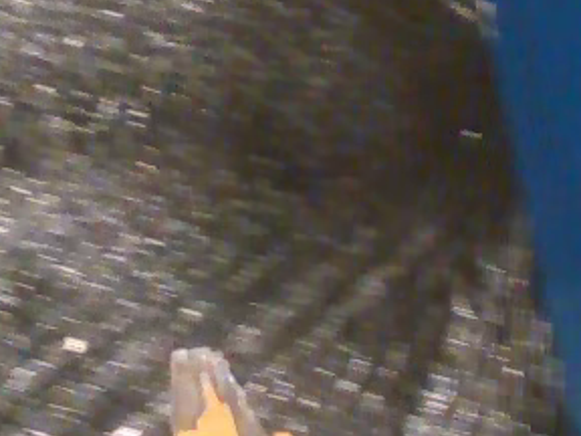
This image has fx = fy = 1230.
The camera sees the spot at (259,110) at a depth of 36.8 cm.
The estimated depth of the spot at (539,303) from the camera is 39.5 cm.
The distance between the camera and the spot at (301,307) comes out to 36.8 cm.
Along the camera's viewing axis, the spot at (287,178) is 36.9 cm out.
